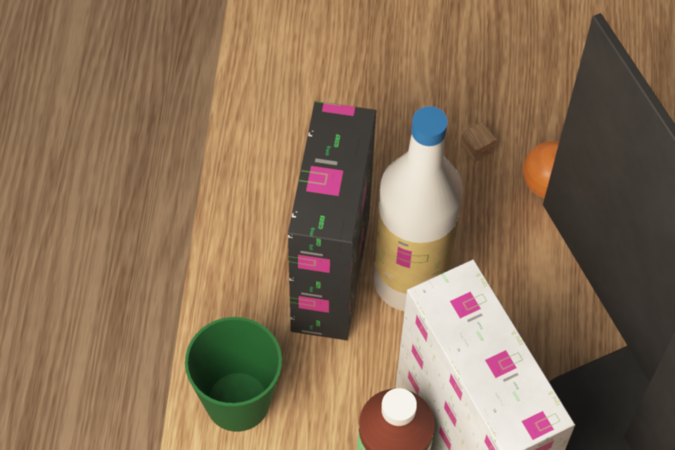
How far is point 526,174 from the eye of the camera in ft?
5.34

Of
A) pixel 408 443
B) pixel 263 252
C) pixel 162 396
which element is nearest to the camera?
pixel 408 443

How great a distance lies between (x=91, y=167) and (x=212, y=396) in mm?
1065

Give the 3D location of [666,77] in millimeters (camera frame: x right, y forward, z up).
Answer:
(362, 1730, 162)

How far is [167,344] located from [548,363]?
949 mm

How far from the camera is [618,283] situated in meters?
1.46

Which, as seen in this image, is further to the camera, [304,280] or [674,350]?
[304,280]

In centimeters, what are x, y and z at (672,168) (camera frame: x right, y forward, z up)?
(26.7, 125.4, 4.5)

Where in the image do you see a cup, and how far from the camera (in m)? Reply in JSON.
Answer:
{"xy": [234, 371], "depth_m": 1.549}

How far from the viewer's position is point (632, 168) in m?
1.33

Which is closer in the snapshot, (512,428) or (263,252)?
(512,428)

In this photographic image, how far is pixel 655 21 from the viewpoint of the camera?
5.793 ft

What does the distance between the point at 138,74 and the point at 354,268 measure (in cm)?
122.9

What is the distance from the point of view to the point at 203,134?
8.428 feet

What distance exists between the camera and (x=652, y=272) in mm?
1371

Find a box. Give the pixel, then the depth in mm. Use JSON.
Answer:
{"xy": [330, 219], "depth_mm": 1399}

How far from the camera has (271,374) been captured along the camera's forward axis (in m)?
1.50

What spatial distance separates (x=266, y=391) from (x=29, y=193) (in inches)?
46.15

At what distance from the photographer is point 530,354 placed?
1330 mm
